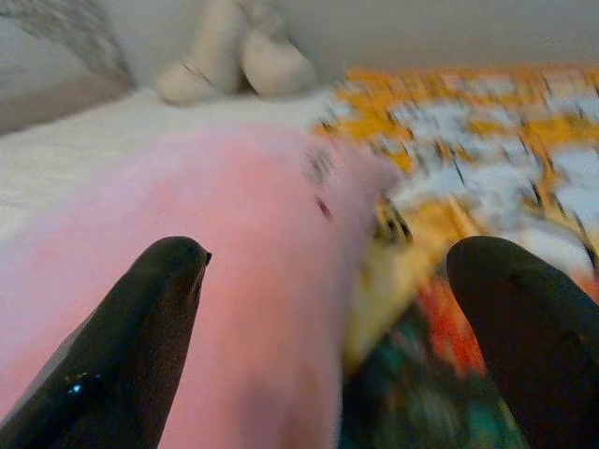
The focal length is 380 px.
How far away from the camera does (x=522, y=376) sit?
0.248 ft

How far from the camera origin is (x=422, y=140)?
26.03 inches

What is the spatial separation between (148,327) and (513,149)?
2.163 ft

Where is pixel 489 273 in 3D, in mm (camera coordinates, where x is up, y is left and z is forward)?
(-11, -42, 84)

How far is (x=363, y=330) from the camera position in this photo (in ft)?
0.956

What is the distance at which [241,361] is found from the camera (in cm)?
14.9

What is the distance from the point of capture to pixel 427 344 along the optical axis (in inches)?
10.44

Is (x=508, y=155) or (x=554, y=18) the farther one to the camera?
(x=554, y=18)

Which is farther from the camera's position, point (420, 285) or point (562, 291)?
point (420, 285)

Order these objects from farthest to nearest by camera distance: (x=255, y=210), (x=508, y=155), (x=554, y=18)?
(x=554, y=18) > (x=508, y=155) > (x=255, y=210)

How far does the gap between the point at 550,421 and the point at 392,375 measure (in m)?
0.198

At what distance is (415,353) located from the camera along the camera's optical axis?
10.34 inches

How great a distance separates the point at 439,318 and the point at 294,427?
171 millimetres

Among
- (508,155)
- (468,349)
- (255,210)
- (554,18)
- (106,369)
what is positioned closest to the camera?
(106,369)

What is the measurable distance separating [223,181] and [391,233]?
0.646ft

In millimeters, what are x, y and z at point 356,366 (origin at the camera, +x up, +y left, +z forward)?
(-101, -40, 268)

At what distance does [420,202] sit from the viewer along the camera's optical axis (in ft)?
1.543

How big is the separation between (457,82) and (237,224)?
37.15 inches

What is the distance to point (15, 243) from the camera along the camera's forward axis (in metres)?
0.227

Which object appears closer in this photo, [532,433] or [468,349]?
[532,433]

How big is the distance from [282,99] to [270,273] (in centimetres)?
92.8

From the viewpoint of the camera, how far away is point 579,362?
61 mm

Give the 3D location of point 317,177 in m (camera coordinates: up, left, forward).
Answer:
(0.030, -0.013, 0.256)
